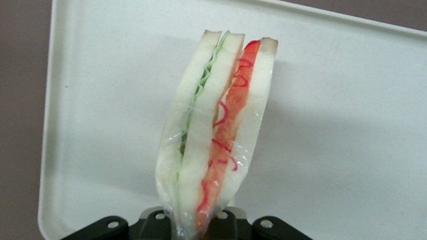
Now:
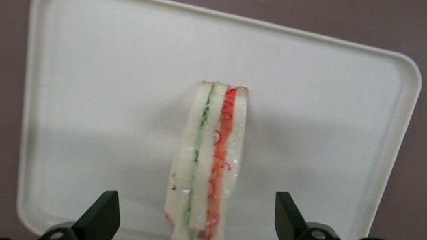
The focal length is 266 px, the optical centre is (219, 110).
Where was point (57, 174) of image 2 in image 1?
[79, 185]
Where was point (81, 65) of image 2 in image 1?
[106, 64]
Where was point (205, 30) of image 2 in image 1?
[250, 21]
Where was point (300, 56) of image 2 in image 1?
[364, 51]
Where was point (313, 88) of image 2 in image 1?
[380, 90]
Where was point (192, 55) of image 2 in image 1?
hidden
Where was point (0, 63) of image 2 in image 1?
[19, 61]
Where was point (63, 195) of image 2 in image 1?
[86, 208]
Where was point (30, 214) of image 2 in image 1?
[50, 228]
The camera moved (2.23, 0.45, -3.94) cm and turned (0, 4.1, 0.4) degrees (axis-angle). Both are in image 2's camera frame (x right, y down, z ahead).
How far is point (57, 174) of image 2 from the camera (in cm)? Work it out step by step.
Match in image 1: (79, 185)
Lens distortion: small
With the camera's turn undone = (79, 185) rotated by (0, -4.1, -0.4) degrees = (54, 189)
Shift in y = 189 - 174 = 15 px
Pixels from centre = 189 - 110 = 79 px
Depth = (focal length · move down - pixels from centre · move ahead) / shift = (266 · 0.45 - 79 · (-3.94)) / 15 = (119.7 - (-311.26)) / 15 = 430.96 / 15 = 28.7 cm
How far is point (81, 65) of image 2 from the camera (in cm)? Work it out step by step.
Match in image 1: (106, 64)
Lens distortion: small
With the camera's turn undone = (106, 64) rotated by (0, -4.1, -0.4) degrees = (82, 63)
Shift in y = 63 - 65 = -2 px, too small to triangulate
Depth by eye ≈ 26.0 cm
